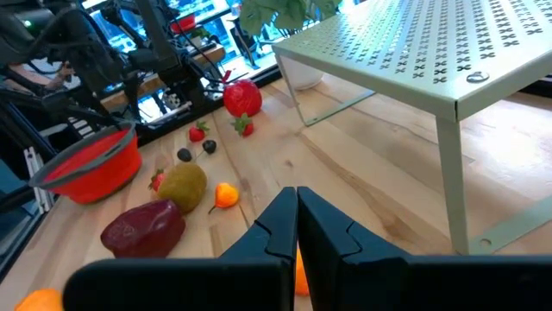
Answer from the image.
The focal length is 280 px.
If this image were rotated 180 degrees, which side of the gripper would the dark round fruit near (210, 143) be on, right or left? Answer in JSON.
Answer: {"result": "right"}
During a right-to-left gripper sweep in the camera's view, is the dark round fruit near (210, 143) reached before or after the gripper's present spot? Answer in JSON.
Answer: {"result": "after"}
